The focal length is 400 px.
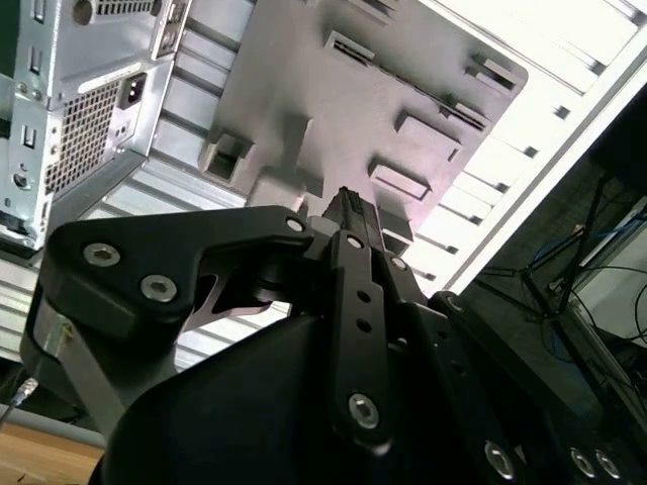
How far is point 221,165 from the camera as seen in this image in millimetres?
343

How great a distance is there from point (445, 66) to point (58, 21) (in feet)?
0.860

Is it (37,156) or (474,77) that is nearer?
(37,156)

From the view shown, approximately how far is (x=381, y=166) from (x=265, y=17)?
0.493 ft

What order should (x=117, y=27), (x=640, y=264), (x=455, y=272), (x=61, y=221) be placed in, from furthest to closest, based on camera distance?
1. (x=640, y=264)
2. (x=455, y=272)
3. (x=61, y=221)
4. (x=117, y=27)

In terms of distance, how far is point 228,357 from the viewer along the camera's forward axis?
0.073m

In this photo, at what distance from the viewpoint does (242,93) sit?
1.101 ft

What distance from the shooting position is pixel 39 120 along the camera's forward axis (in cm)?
18.5

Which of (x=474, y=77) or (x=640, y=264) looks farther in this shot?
(x=640, y=264)

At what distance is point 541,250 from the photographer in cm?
135.6

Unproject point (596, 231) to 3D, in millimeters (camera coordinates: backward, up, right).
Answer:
(-1232, 23, 854)

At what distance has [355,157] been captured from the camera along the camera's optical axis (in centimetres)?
35.9

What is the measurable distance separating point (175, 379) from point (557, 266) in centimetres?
152.6

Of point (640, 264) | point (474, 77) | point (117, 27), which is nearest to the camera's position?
point (117, 27)

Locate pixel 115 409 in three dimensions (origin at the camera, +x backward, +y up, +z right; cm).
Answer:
(-6.7, -2.9, -3.5)

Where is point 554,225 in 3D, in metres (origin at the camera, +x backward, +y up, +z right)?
(-1.307, 0.044, 0.763)

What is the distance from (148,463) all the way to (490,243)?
41.0cm

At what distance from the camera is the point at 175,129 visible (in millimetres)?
360

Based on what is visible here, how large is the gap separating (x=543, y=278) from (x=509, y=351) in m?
1.461

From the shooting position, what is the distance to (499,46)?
314 millimetres

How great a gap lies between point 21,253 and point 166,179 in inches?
6.75

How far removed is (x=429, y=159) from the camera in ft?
1.169

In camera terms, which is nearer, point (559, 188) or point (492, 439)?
point (492, 439)
